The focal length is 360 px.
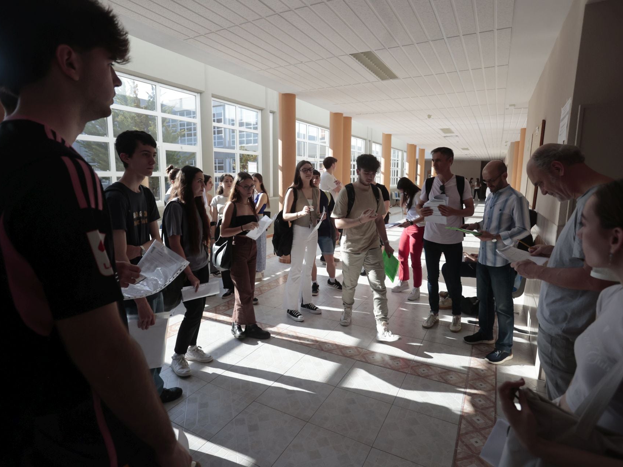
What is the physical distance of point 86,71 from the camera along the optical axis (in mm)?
754

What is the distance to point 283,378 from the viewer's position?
2875 mm

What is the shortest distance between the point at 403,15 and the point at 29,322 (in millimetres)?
4493

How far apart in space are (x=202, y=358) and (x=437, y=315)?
99.7 inches

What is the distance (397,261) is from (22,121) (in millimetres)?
3674

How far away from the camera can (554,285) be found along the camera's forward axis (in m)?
1.76

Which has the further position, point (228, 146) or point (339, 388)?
point (228, 146)

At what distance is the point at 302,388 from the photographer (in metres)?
2.75

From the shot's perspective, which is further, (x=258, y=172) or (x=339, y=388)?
(x=258, y=172)

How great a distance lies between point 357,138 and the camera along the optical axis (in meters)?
18.9

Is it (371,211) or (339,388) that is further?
(371,211)

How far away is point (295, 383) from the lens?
2.81 metres

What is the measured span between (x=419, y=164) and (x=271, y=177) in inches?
543

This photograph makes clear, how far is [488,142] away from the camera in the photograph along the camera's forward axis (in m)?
16.5

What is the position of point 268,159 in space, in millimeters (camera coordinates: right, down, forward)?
(-1435, -2449, 11849)

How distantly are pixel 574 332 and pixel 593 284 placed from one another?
30 cm

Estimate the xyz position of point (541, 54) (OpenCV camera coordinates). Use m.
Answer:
(3.21, -2.49, 4.97)

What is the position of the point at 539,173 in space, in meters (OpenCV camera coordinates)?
(1.18, -0.31, 1.84)

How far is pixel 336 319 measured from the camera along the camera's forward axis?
13.4 feet

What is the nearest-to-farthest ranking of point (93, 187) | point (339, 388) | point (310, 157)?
1. point (93, 187)
2. point (339, 388)
3. point (310, 157)

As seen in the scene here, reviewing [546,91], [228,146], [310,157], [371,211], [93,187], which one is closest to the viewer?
[93,187]

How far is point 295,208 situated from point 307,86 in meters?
4.14

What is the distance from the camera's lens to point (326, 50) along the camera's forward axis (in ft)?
16.7
